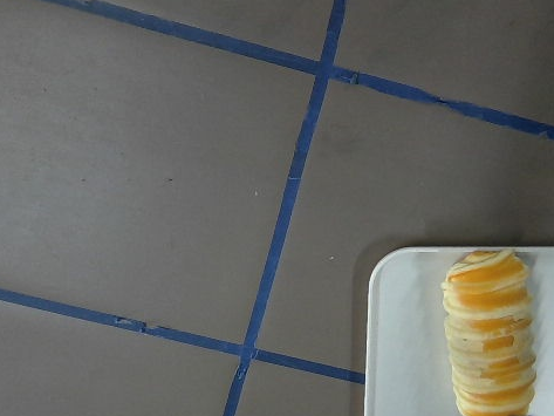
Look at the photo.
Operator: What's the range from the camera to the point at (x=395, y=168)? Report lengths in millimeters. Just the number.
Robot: 419
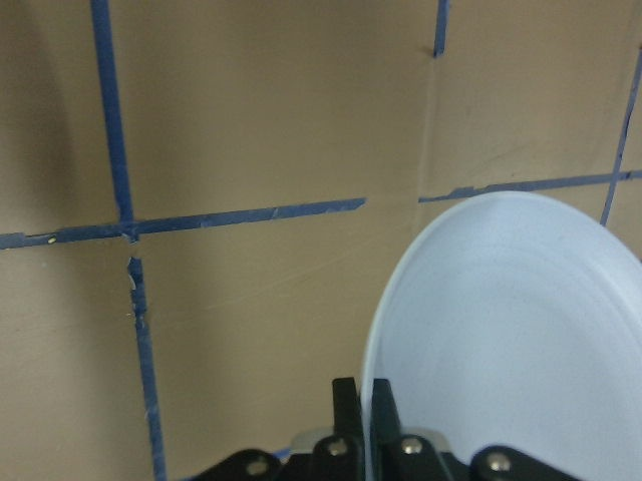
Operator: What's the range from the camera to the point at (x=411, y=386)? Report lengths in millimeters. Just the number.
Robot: 201
